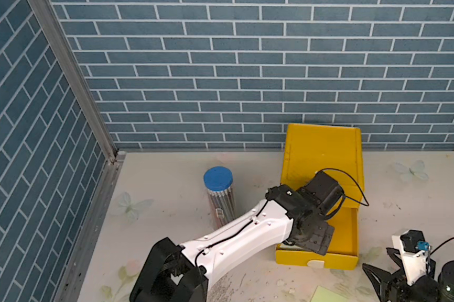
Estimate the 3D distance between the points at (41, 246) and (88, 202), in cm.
25.2
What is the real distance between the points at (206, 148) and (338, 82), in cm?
48.5
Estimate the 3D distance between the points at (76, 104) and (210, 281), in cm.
82.3
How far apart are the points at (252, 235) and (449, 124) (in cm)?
88.7
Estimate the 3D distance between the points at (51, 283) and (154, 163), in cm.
44.0
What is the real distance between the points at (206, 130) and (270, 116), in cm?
21.0
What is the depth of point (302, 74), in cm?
106.0
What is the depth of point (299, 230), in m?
0.65
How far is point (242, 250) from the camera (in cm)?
55.5
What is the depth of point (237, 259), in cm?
55.6
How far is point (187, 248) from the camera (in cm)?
51.9
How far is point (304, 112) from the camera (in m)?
1.16
